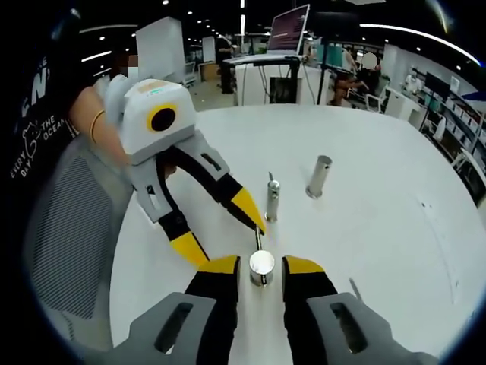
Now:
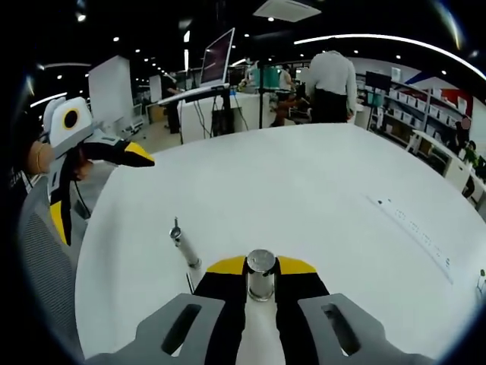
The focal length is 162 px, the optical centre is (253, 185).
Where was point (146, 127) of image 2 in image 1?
[198, 84]
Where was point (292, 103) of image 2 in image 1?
[351, 84]
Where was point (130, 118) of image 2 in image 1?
[182, 74]
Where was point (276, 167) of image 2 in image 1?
[344, 146]
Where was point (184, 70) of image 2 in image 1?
[239, 34]
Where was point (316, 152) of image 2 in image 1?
[377, 141]
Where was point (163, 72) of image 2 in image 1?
[217, 34]
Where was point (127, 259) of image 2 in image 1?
[196, 208]
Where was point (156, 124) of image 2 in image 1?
[208, 82]
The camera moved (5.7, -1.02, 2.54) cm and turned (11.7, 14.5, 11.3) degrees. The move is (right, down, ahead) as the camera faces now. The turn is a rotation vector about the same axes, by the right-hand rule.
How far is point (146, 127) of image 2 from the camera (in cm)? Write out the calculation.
In image 1: (198, 84)
Lens distortion: too large to triangulate
Depth: about 383.6 cm
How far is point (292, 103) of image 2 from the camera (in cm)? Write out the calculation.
In image 1: (351, 84)
Lens distortion: too large to triangulate
Depth: about 197.2 cm
